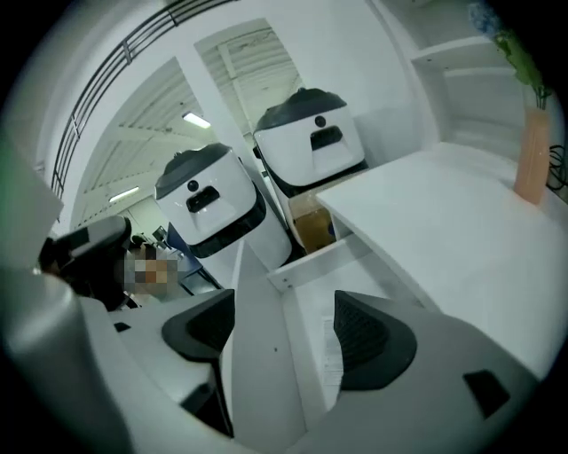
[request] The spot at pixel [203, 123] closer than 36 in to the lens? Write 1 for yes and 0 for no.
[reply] 0
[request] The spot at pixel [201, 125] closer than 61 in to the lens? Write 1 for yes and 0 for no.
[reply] 0
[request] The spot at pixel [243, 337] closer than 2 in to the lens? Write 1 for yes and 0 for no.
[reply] 0
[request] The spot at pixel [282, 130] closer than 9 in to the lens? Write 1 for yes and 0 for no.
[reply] 0
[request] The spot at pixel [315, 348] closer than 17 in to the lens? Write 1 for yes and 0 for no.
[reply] 1
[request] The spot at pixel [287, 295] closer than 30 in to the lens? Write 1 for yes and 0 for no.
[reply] 1
